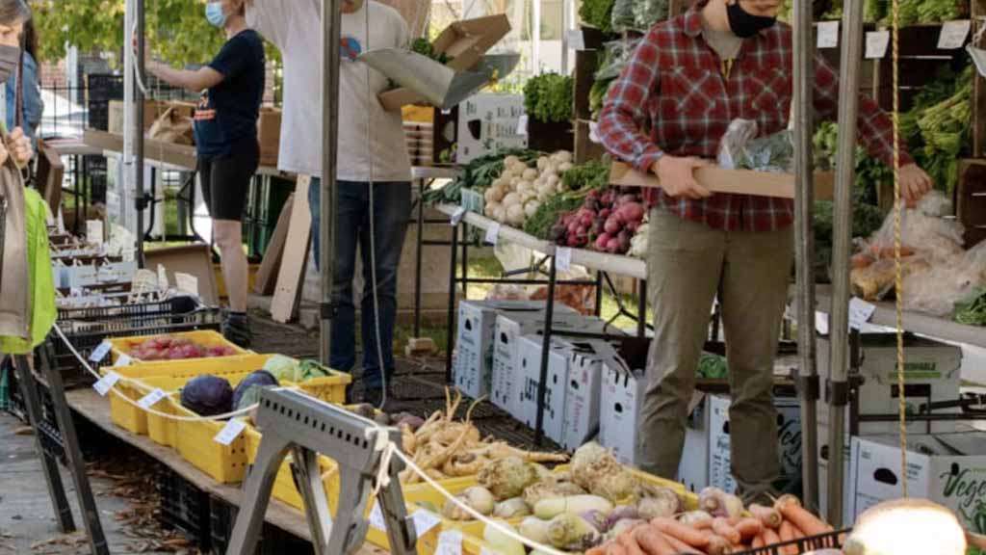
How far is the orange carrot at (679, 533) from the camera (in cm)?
343.9
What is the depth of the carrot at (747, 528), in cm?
351.0
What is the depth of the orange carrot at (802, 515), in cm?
352.3
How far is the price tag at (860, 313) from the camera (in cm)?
467.2
